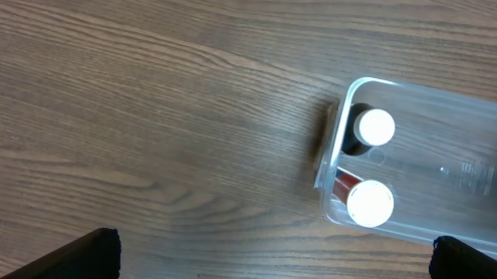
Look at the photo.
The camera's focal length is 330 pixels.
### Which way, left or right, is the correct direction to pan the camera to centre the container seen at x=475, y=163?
right

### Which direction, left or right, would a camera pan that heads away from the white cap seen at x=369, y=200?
left

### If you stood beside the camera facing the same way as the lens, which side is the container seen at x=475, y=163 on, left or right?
right

